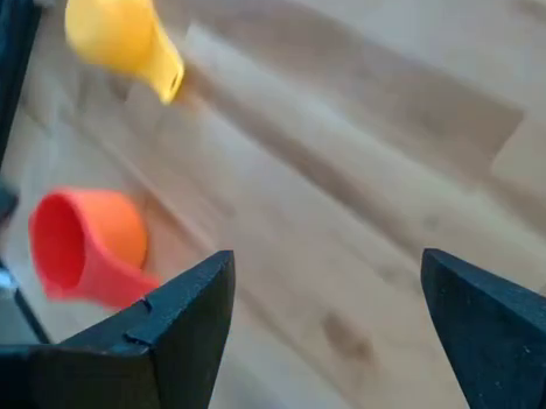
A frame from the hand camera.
**Question:** Should a centred tool travel towards or away from the right side of the frame to grab the yellow cup near x=117, y=36?
**Answer:** Away from

**Question:** Laying a cloth over one half of the frame, left or right, which half leaves the yellow cup near x=117, y=36 uncovered?
**Answer:** Right

